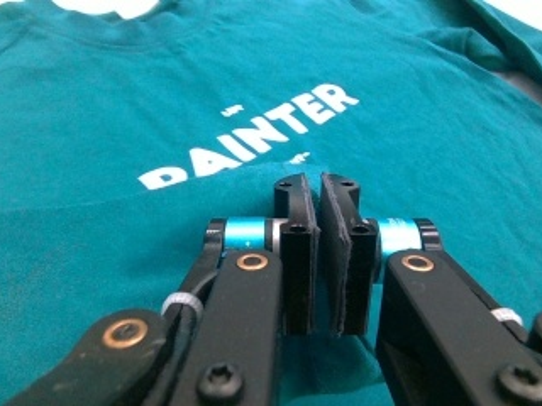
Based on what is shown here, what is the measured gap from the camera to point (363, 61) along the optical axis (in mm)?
263

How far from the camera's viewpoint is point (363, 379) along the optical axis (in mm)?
114

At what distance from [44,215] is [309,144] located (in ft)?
0.430

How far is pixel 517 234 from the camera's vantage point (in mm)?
186

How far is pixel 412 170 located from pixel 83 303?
170 mm

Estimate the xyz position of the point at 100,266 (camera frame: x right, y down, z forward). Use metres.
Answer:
(-0.059, 0.022, 0.129)

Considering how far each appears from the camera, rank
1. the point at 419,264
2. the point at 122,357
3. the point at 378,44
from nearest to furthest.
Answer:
the point at 122,357 → the point at 419,264 → the point at 378,44

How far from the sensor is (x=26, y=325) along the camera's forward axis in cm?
12.7

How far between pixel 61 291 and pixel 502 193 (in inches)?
8.64

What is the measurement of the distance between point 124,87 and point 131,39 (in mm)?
45

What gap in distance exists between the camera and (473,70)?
0.265 meters

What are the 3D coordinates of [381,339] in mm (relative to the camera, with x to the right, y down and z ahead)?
(24, 29, 78)

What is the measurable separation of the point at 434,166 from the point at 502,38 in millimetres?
157

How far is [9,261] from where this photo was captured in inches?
5.45

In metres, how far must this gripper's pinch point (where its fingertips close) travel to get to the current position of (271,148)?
0.094

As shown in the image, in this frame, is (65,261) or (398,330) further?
(65,261)

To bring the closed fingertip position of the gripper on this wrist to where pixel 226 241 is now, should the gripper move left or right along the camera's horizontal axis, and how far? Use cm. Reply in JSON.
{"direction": "left", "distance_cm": 2.4}

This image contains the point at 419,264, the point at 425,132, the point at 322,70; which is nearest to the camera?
the point at 419,264

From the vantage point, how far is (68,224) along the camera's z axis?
5.69 inches

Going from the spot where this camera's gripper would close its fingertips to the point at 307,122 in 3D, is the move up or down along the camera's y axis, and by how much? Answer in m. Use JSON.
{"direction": "up", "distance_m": 0.055}

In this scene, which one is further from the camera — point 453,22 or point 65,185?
point 453,22

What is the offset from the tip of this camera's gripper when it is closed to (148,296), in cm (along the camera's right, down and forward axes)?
(-5.3, 2.3, 0.8)

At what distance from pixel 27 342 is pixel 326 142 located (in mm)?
162

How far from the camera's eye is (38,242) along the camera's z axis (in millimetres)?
143

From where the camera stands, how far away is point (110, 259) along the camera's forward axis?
13.1 cm

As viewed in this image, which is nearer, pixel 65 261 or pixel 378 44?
pixel 65 261

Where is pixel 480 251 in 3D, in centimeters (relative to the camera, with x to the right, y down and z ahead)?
(10.2, 2.4, 17.6)
